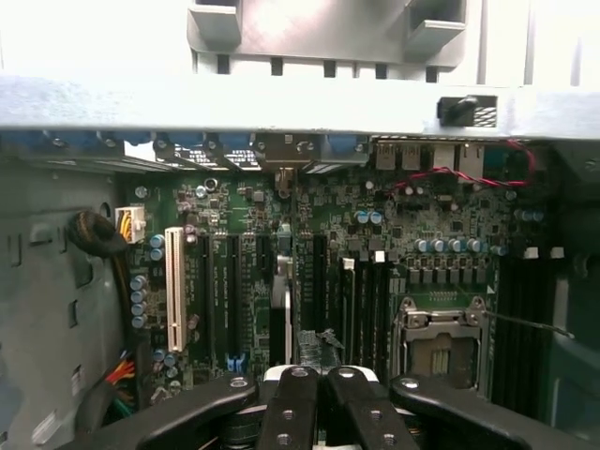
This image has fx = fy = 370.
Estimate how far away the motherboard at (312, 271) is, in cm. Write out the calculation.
Actual size ≈ 27.1 cm
Opposite edges: (132, 275), (497, 267)
Size in pixels = sqrt((497 - 132)^2 + (275 - 267)^2) = 365 px
Depth = focal length * actual size / size in pixels = 370 * 27.1 / 365 = 27.5 cm
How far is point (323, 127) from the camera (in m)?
0.11
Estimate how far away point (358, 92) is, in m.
0.11
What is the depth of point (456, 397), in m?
0.09
